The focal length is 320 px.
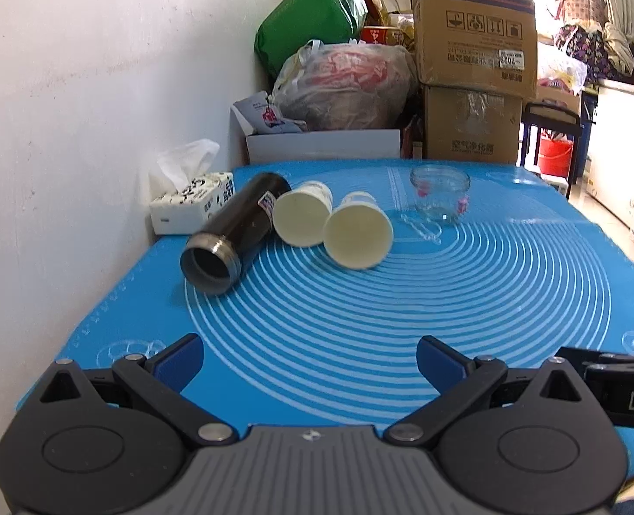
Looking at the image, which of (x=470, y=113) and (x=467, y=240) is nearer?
(x=467, y=240)

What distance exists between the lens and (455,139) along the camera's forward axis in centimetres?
69.5

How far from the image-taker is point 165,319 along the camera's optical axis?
0.286 m

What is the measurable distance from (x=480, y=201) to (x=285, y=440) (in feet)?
1.654

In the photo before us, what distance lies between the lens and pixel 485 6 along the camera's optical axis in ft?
1.443

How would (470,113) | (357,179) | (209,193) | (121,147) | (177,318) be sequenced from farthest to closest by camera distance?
1. (470,113)
2. (357,179)
3. (209,193)
4. (121,147)
5. (177,318)

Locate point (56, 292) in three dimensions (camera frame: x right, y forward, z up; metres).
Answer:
(-0.282, 0.268, -0.037)

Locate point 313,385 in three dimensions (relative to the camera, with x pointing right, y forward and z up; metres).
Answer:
(-0.002, 0.216, -0.090)

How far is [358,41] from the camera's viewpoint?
0.723 metres

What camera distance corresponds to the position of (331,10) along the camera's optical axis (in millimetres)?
665

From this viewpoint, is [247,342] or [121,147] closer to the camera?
[247,342]

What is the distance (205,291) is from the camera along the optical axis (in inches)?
12.02

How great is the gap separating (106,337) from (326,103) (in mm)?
663

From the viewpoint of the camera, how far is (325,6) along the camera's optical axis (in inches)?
26.03

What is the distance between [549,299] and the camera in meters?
0.259

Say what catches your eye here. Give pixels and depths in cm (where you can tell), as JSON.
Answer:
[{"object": "clear glass jar", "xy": [440, 194]}, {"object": "tissue box", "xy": [191, 200], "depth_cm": 41.3}, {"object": "black flask", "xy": [235, 233], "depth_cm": 31.0}]

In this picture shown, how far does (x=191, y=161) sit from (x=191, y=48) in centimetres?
26.1

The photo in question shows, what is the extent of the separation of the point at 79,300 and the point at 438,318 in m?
0.384
